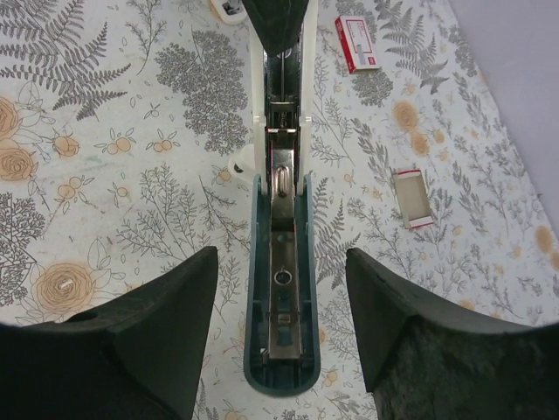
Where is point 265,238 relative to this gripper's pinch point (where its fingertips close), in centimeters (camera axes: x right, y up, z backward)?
(-0.7, 0.7, -0.8)

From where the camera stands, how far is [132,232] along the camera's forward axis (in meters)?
0.294

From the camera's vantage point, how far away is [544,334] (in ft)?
0.133

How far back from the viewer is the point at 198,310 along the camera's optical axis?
0.385ft

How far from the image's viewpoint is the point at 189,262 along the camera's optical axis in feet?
0.404

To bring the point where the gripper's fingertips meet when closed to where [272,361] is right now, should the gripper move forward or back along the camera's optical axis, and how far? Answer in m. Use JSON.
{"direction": "back", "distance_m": 0.025}

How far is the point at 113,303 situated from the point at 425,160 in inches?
16.78

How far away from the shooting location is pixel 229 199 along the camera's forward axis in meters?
0.331

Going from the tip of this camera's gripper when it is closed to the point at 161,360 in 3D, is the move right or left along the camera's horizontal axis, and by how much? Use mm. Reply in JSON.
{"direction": "left", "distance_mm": 29}

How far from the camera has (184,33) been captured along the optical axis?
0.340 meters

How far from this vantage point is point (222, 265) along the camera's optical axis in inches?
12.58

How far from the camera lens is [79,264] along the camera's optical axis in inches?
10.85

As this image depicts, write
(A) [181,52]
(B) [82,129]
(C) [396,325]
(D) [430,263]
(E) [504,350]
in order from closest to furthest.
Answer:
(E) [504,350], (C) [396,325], (B) [82,129], (A) [181,52], (D) [430,263]

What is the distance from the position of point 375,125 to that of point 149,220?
0.279 m

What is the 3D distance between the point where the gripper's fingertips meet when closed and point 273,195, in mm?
30

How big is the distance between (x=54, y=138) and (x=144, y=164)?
0.239ft

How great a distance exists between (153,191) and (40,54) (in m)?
0.147

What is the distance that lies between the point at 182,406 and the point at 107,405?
0.140 feet

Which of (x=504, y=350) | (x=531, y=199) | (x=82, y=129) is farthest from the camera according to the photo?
(x=531, y=199)

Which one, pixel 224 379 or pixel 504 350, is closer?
pixel 504 350

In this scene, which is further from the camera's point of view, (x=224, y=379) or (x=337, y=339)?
(x=337, y=339)

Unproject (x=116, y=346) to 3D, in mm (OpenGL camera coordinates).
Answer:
(-30, -24, -61)

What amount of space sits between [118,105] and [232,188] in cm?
12.6

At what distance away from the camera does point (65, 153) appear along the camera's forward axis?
0.931 ft

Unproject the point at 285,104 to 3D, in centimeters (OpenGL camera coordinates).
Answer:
(0.1, 4.9, -15.2)

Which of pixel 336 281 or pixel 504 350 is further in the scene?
pixel 336 281

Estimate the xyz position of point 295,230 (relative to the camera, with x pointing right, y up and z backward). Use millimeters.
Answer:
(6, -8, -158)
